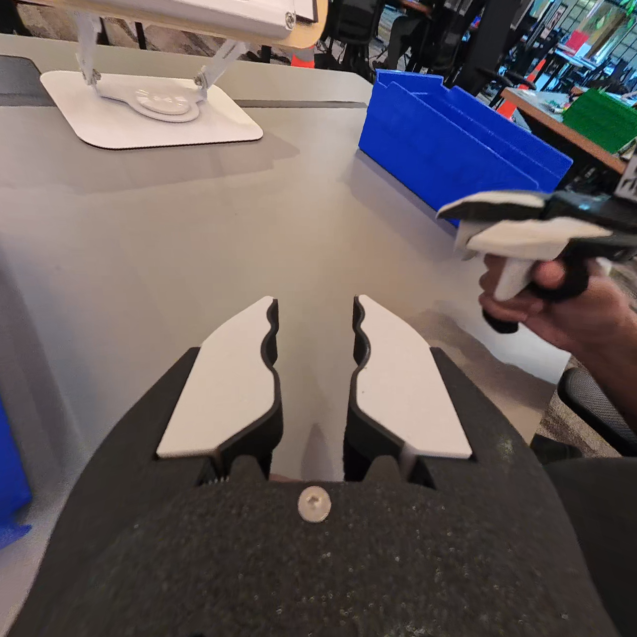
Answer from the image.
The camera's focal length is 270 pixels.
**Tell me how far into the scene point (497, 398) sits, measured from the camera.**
around 25.7 cm

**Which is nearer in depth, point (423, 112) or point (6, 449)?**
point (6, 449)

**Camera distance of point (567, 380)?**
around 34.4 cm

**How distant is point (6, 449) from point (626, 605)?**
around 33.2 cm

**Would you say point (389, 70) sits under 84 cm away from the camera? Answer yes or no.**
yes

